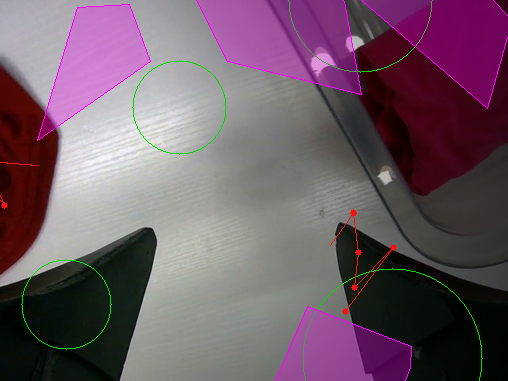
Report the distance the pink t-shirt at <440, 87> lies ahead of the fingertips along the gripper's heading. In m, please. Roughly 0.06 m.
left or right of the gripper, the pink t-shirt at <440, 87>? Right.
